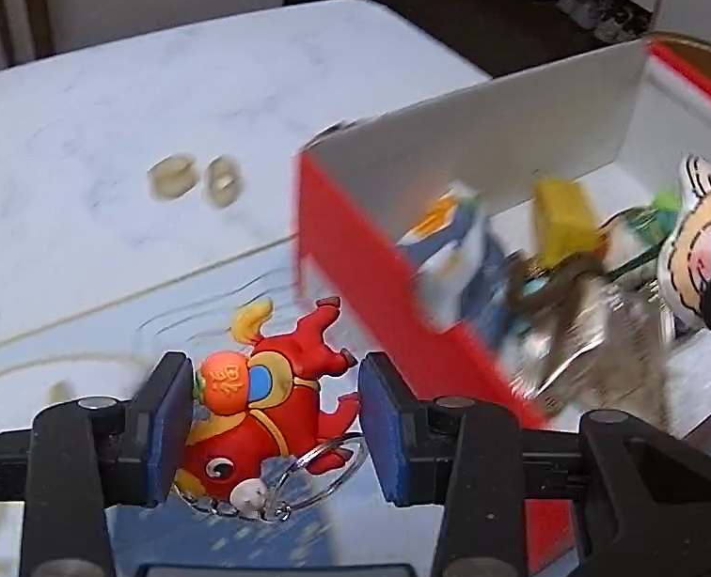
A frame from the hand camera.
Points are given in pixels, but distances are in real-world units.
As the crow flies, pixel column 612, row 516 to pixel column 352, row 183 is 31 centimeters.
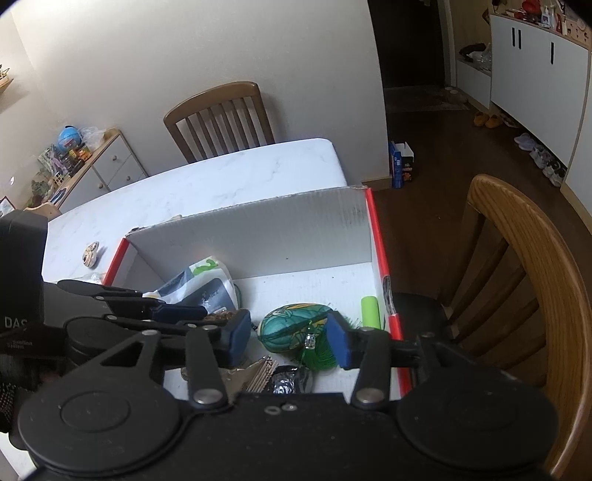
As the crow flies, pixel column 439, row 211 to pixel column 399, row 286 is 52 centimeters.
